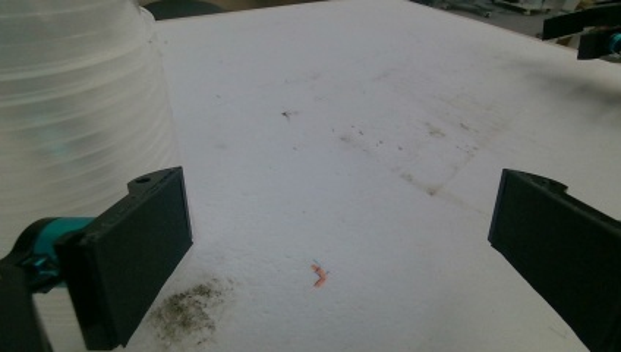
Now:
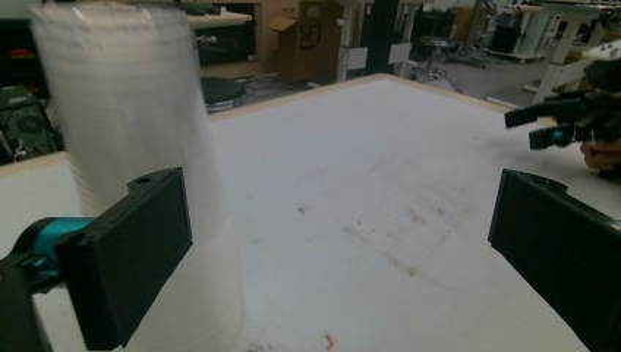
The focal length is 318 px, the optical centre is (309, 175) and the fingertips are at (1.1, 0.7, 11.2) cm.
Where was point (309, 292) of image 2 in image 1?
[293, 211]
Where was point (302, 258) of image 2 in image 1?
[285, 169]
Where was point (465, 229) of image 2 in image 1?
[495, 147]
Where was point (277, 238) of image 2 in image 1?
[252, 144]
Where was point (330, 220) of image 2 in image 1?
[323, 128]
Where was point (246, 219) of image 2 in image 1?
[212, 121]
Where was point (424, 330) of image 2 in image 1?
[451, 262]
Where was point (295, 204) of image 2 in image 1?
[278, 108]
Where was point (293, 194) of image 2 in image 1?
[276, 97]
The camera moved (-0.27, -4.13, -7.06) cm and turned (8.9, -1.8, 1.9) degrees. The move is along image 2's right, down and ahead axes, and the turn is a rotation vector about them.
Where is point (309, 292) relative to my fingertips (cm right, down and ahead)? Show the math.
In image 1: (293, 211)
Lens distortion: small
Corrected for the turn = (293, 211) rotated by (-8.9, 1.8, -1.9) degrees = (305, 263)
Parallax in y = 263 − 292 = -29 px
Pixels from centre = 263 − 175 = 88 px
Depth = (focal length × move down − pixels from centre × move ahead) / parallax = (318 × (-4.13) − 88 × (-7.06)) / (-29) = (-1313.34 − (-621.28)) / (-29) = -692.06 / (-29) = 23.9 cm
Right of the camera = (x − centre x) × depth / focal length = (309 − 309) × 23.9 / 318 = 0.0 cm
Down from the camera = (y − centre y) × depth / focal length = (292 − 175) × 23.9 / 318 = 8.8 cm
From the fingertips = (right, down, depth) − fingertips = (0.0, 8.8, 23.9) − (1.1, 0.7, 11.2) = (-1.1, 8.1, 12.7) cm
Between the fingers? no
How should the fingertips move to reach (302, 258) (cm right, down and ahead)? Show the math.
In image 1: (285, 169)
Lens distortion: small
Corrected for the turn = (285, 169) rotated by (-8.9, 1.8, -1.9) degrees = (296, 219)
Parallax in y = 219 − 258 = -39 px
Pixels from centre = 219 − 175 = 44 px
Depth = (focal length × move down − pixels from centre × move ahead) / parallax = (318 × (-4.13) − 44 × (-7.06)) / (-39) = (-1313.34 − (-310.64)) / (-39) = -1002.7 / (-39) = 25.7 cm
Right of the camera = (x − centre x) × depth / focal length = (302 − 309) × 25.7 / 318 = -0.6 cm
Down from the camera = (y − centre y) × depth / focal length = (258 − 175) × 25.7 / 318 = 6.7 cm
From the fingertips = (right, down, depth) − fingertips = (-0.6, 6.7, 25.7) − (1.1, 0.7, 11.2) = (-1.7, 6.0, 14.5) cm
Between the fingers? no
